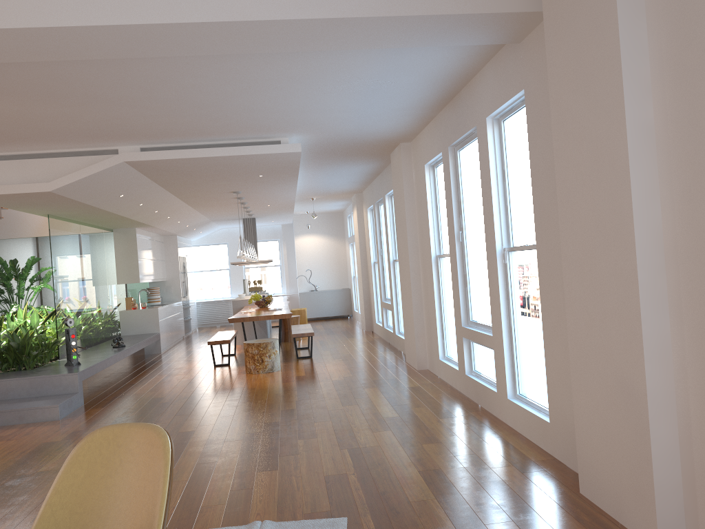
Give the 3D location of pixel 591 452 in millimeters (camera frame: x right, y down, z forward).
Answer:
(1206, 952, 3088)

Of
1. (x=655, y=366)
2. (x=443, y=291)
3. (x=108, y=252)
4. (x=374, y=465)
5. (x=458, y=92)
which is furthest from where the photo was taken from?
(x=108, y=252)

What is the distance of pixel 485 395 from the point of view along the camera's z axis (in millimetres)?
5133

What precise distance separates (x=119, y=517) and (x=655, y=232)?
2401 millimetres

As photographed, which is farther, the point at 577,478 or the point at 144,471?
the point at 577,478

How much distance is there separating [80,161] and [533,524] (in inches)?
215

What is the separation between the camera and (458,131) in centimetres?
532

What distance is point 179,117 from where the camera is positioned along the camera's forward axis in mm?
5349

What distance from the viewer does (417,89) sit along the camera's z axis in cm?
504

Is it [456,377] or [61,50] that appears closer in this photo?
[61,50]

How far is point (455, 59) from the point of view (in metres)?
4.36

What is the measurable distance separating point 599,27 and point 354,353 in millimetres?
6897

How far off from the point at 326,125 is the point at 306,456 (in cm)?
328

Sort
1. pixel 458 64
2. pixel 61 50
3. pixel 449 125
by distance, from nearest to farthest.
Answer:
1. pixel 61 50
2. pixel 458 64
3. pixel 449 125

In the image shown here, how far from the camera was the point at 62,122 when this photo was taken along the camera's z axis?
17.1ft

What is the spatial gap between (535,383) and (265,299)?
259 inches

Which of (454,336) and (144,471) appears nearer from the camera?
(144,471)

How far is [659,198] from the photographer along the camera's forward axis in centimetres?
257

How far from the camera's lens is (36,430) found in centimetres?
563

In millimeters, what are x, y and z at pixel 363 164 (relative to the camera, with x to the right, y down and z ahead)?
(150, -1406, 8572)

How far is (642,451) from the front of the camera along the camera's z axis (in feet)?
8.62

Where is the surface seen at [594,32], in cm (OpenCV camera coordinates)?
(109, -104, 275)

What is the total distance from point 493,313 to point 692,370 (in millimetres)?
2355
